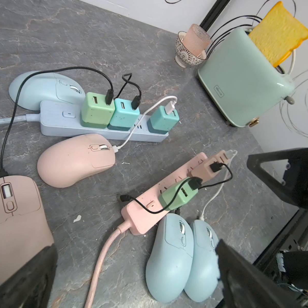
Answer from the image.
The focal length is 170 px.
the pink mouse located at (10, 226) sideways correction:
12.1cm left
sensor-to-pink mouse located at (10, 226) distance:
16.7cm
